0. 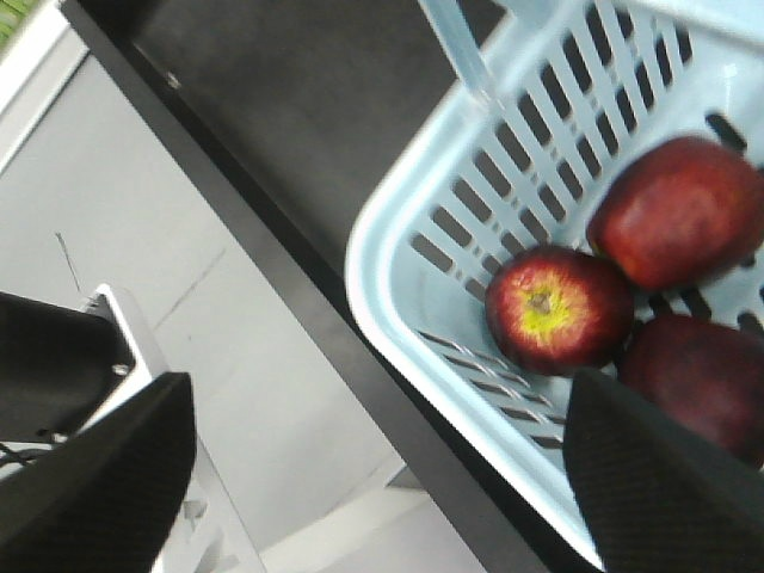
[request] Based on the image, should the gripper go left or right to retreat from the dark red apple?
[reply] left
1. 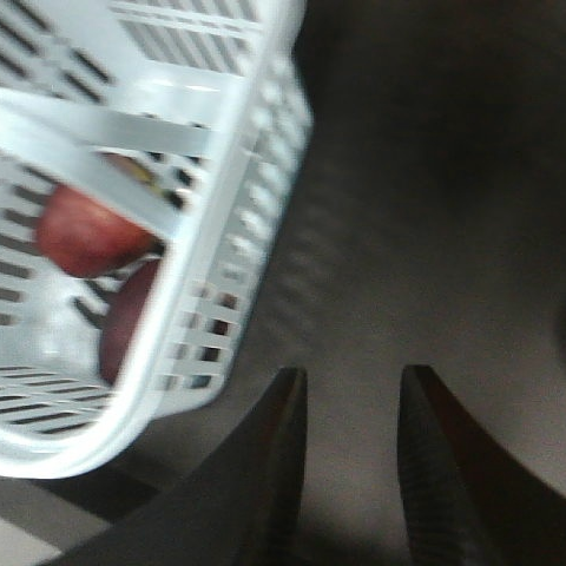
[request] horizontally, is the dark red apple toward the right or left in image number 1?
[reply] left
